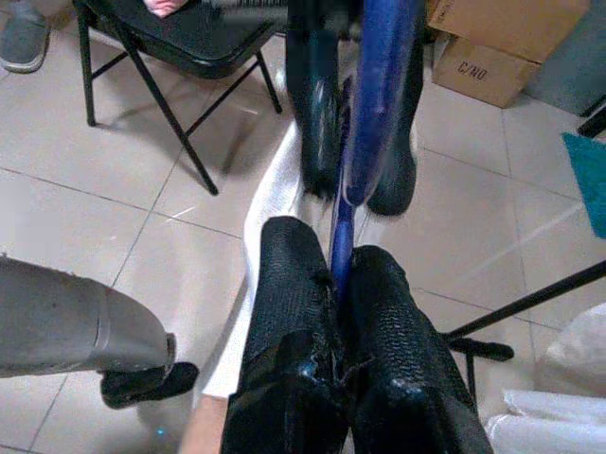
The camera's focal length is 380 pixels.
Query: What's the spatial distance between the black folding chair at pixel (181, 37) and the surface at (179, 193)?
(a) 39.9 centimetres (b) 19.2 centimetres (c) 9.3 centimetres (d) 82.7 centimetres
Result: a
Query: closest to cam between the surface at (101, 318) and the surface at (33, 63)?
(a) the surface at (101, 318) (b) the surface at (33, 63)
Result: a
Query: What's nearer the camera in this picture, the black folding chair at pixel (181, 37) or the surface at (179, 193)?
(a) the black folding chair at pixel (181, 37) (b) the surface at (179, 193)
Result: a
Query: Which is farther out, the surface at (141, 127) or the surface at (102, 364)?
(a) the surface at (141, 127) (b) the surface at (102, 364)
Result: a
Query: Compute the norm of the vector from the surface at (597, 319) to the surface at (102, 364).
(a) 58.5 centimetres (b) 168.8 centimetres (c) 99.4 centimetres
Result: a
Query: Please tell me the depth of the surface at (597, 319) as seen from the camera.
(a) 21.8 centimetres (b) 46.4 centimetres (c) 10.3 centimetres (d) 98.5 centimetres
Result: b
